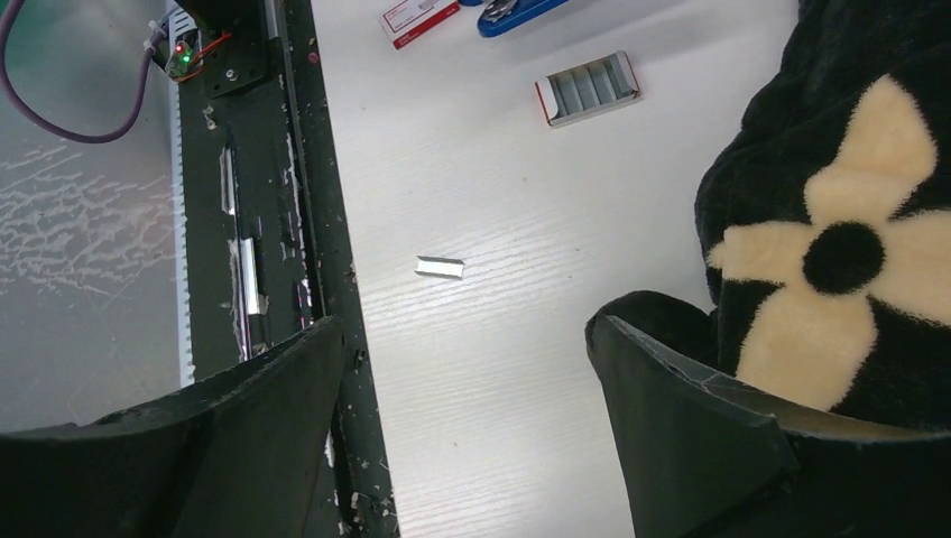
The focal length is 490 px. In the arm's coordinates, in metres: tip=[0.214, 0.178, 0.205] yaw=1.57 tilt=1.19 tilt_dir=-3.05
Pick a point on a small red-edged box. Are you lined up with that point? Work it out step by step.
Small red-edged box: at (404, 27)
Going straight down, the gripper lands at: (535, 375)
Gap right in the picture ~ -0.105 m
Gap up in the picture ~ 0.306 m
Picture right, in the arm's axes = (cos(yaw), sin(yaw)) = (cos(1.57), sin(1.57)) = (0.001, 1.000)
Picture up, in the arm's axes = (-sin(yaw), cos(yaw)) = (-1.000, 0.001)
Move = gap right * picture right + gap up * picture up = -0.105 * (0.001, 1.000) + 0.306 * (-1.000, 0.001) = (-0.306, -0.105) m
Target = tip + move = (0.214, 0.178) + (-0.306, -0.105) = (-0.092, 0.073) m
Length of the move = sqrt((-0.306)**2 + (-0.105)**2) = 0.324 m
Lined up (within 0.02 m)? 0.324 >= 0.02, so no
